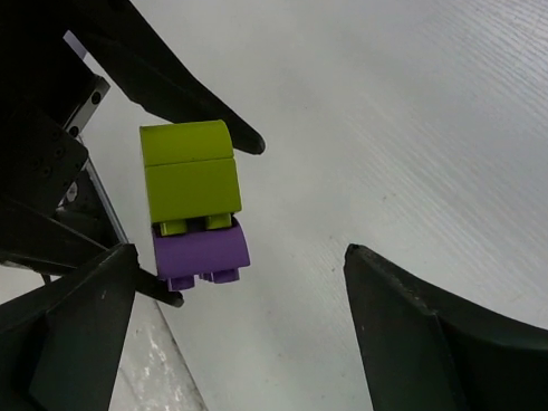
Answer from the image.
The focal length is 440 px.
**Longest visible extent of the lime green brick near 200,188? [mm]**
31 mm

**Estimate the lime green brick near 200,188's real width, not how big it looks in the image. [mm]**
19 mm

